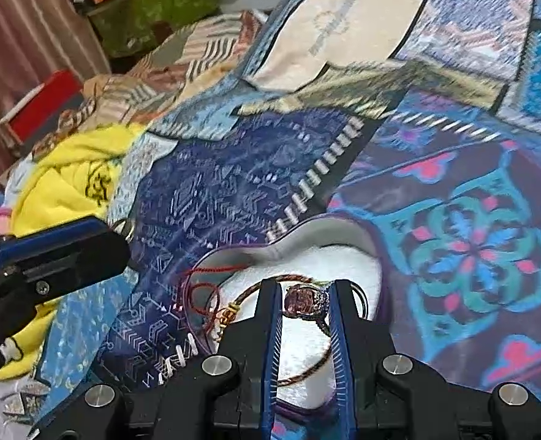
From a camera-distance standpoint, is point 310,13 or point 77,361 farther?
point 310,13

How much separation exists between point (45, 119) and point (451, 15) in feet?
3.72

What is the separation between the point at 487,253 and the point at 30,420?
46.8 centimetres

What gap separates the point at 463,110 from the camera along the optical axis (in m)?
0.25

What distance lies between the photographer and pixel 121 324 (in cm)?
23.1

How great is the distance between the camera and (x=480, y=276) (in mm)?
173

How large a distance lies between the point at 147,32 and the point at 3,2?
0.79 m

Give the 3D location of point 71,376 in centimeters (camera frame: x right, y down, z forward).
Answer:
(-17.4, 13.7, 27.7)

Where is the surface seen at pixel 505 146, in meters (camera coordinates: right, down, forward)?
(0.155, -0.047, 0.212)

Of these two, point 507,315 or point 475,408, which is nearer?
point 475,408

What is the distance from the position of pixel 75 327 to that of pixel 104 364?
0.18 m

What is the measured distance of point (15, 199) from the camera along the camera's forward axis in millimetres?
694

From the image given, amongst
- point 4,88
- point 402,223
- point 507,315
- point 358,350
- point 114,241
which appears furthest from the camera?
point 4,88

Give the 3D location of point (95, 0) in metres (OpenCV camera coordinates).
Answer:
(-0.718, -0.853, 1.207)

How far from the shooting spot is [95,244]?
0.13 meters

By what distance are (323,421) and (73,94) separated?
4.066ft

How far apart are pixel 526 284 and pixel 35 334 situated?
490 millimetres

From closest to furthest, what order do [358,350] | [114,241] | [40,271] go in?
[358,350] < [40,271] < [114,241]

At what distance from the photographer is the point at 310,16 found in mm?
494

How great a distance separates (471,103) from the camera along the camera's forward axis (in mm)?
259

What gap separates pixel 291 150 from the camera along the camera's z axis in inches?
10.55

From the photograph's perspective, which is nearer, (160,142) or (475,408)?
(475,408)

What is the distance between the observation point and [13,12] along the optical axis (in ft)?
4.12
